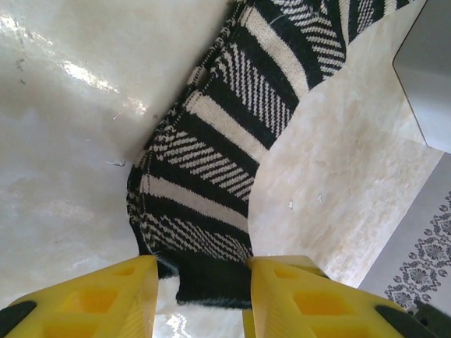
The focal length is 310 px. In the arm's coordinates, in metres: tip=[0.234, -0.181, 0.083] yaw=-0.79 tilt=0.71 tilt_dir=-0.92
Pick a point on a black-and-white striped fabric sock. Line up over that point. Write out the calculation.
Black-and-white striped fabric sock: at (294, 23)
Spot straight below the gripper: (104, 174)
Error right in the picture: about 0.107 m
Error up in the picture: about 0.058 m
Picture right, in the arm's axes = (cos(yaw), sin(yaw)) = (cos(-0.79), sin(-0.79)) = (0.704, -0.710)
Picture up, in the arm's axes = (-sin(yaw), cos(yaw)) = (0.710, 0.704)
Move = error right * picture right + error up * picture up = 0.107 * (0.704, -0.710) + 0.058 * (0.710, 0.704) = (0.117, -0.035) m
Target = tip + move = (0.234, -0.181) + (0.117, -0.035) = (0.351, -0.216) m
Length of the move = sqrt(0.117^2 + (-0.035)^2) = 0.122 m
Lined up before moving (within 0.02 m)? 0.122 >= 0.02, so no
